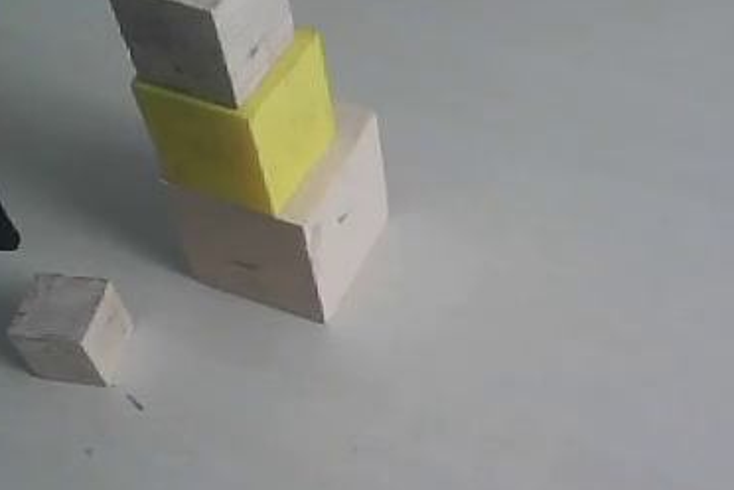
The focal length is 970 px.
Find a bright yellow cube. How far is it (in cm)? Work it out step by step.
Position in the image: (247, 155)
Edge pixels: (160, 160), (332, 108)
Apparent size = √((332 - 160)² + (160 - 108)²) = 180 px
Actual size ≈ 8.3 cm
Distance from the camera = focal length · actual size / apparent size = 970 · 8.3 / 180 = 44.7 cm
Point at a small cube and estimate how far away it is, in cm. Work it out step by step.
Position in the image: (72, 326)
Edge pixels: (13, 321), (129, 336)
Apparent size = √((129 - 13)² + (336 - 321)²) = 117 px
Actual size ≈ 5.7 cm
Distance from the camera = focal length · actual size / apparent size = 970 · 5.7 / 117 = 47.3 cm
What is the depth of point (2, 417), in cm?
49.5
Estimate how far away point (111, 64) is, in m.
0.644
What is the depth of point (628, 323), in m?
0.500
